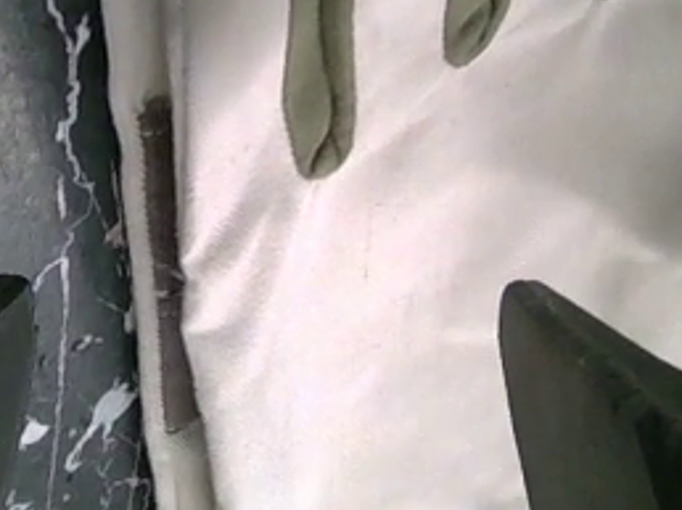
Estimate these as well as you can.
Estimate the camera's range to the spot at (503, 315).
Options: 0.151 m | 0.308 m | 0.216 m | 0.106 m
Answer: 0.151 m
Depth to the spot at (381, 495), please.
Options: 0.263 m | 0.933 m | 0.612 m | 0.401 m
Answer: 0.263 m
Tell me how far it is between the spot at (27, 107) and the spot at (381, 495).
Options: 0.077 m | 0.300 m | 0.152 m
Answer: 0.152 m
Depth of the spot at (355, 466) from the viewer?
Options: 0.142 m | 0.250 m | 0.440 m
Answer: 0.250 m
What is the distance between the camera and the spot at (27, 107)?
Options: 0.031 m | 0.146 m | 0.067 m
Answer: 0.146 m
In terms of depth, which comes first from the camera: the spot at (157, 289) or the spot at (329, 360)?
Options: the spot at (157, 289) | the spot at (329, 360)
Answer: the spot at (157, 289)
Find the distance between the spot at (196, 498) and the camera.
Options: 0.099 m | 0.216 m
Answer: 0.216 m
